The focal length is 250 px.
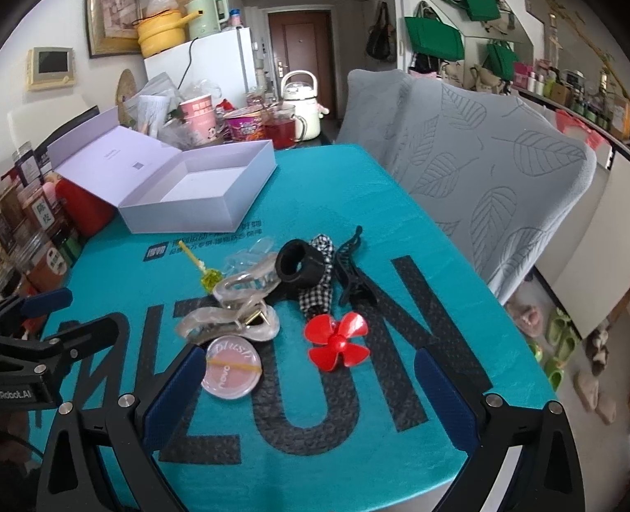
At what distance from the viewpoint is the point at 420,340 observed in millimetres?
199

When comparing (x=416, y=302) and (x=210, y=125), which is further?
(x=210, y=125)

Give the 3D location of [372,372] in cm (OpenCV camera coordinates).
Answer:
(4.6, 9.2, 18.4)

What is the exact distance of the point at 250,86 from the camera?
95.4cm

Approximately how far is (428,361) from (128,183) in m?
0.51

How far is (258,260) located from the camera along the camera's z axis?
0.831ft

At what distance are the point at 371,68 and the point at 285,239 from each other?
9.291 feet

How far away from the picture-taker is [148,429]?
5.1cm

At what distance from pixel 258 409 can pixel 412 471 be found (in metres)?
0.13

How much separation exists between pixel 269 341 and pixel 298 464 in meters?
0.11

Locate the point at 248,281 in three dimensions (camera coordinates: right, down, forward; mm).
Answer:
(-61, 23, 225)

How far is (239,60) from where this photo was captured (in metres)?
0.85

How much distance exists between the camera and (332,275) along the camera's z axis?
253 millimetres

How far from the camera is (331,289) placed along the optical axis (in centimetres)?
23.6

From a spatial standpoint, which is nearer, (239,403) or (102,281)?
(239,403)

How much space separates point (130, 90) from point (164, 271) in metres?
0.83

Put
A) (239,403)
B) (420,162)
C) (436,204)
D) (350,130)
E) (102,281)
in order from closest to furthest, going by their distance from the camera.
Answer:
(239,403) < (102,281) < (436,204) < (420,162) < (350,130)

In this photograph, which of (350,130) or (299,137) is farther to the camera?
(350,130)

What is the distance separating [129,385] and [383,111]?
35.16 inches

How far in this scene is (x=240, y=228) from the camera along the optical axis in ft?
1.13

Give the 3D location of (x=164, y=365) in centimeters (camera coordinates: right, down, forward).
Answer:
(-14.4, 10.2, 19.4)

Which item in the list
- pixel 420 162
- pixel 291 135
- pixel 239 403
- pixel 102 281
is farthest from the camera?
pixel 291 135

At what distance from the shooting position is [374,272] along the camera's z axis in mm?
264
